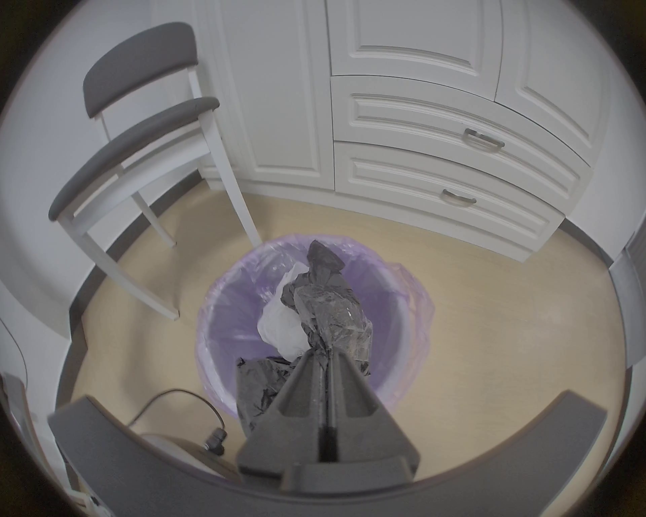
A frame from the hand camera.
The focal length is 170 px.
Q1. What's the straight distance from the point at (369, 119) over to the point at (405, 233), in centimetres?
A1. 37.4 centimetres

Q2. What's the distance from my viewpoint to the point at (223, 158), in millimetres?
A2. 262 millimetres

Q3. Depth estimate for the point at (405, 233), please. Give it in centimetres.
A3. 57.1 centimetres

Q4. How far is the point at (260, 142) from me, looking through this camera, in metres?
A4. 0.547 metres

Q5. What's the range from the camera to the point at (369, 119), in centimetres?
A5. 37.5 centimetres

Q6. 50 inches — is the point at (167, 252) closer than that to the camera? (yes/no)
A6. yes

